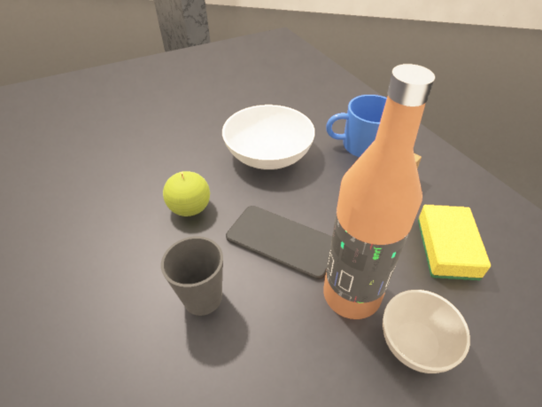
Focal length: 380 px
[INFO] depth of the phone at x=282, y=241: 532 mm
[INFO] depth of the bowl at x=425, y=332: 439 mm
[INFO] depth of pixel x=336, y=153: 678 mm
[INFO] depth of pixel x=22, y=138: 714 mm
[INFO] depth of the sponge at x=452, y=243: 491 mm
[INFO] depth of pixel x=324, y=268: 500 mm
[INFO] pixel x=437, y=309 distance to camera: 437 mm
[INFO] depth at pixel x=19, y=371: 427 mm
